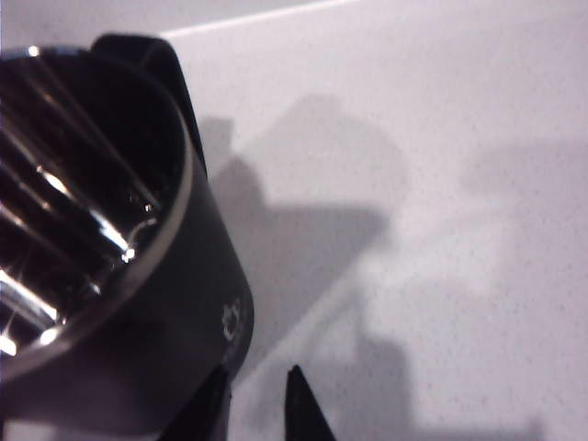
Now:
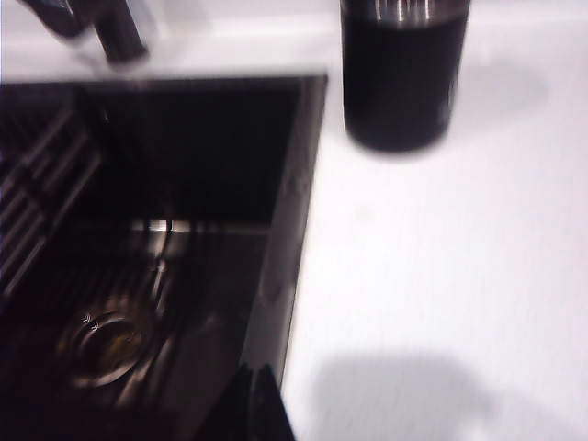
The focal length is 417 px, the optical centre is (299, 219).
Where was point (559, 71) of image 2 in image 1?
[411, 112]
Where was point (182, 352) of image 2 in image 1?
out of view
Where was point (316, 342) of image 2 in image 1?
out of view
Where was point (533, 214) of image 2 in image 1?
out of view
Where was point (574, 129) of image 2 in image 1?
[459, 252]
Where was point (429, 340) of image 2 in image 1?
out of view
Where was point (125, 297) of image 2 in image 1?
out of view
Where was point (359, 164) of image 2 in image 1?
out of view
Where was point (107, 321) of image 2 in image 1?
out of view
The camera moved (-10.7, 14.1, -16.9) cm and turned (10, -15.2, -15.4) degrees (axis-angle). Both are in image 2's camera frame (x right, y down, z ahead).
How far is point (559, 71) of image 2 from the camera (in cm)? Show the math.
In image 1: (411, 112)
Lens distortion: small
With the camera's turn undone = (411, 112) rotated by (-10, 15.2, 15.4) degrees = (554, 230)
Shift in y = 230 − 71 = 159 px
Pixels from centre = 230 − 219 = 11 px
Depth = (focal length × move down − pixels from centre × move ahead) ÷ shift = (417 × 14.1 − 11 × (-16.9)) ÷ 159 = (5879.7 − (-185.9)) ÷ 159 = 6065.6 ÷ 159 = 38.1 cm
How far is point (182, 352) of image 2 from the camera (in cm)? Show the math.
In image 1: out of view, so can't triangulate
Depth ≈ 45.5 cm
